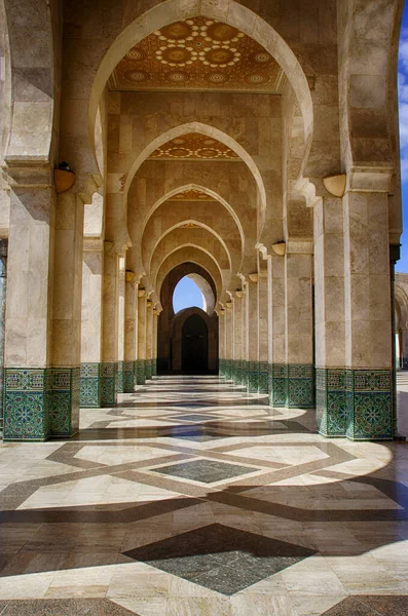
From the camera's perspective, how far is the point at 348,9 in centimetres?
587

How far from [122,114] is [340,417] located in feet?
21.2

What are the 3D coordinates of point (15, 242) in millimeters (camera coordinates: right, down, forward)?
(-1821, -632, 5719)

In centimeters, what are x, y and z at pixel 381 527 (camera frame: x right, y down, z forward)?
(89, 110, 296)

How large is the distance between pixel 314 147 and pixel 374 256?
4.37 ft

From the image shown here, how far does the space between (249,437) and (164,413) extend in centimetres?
265

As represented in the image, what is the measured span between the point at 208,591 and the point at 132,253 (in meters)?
10.7

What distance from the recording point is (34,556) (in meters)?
2.53

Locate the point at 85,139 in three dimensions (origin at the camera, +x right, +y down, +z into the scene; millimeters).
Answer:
(-1226, -1753, 6125)

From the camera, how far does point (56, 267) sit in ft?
19.6

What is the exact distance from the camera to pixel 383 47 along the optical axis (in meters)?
5.80

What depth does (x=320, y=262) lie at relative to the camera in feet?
20.5

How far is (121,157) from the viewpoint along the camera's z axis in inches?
386

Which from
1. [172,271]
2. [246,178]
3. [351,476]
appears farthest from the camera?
[172,271]

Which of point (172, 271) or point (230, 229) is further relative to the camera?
point (172, 271)

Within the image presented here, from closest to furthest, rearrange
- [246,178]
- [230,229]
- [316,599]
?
[316,599]
[246,178]
[230,229]

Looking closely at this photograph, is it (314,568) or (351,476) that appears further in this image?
(351,476)

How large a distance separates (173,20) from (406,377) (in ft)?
59.2

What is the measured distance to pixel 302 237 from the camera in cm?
898

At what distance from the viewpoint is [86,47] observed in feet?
20.3

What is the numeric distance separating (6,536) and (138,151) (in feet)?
25.9

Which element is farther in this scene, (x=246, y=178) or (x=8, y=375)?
(x=246, y=178)

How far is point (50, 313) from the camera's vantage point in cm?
587
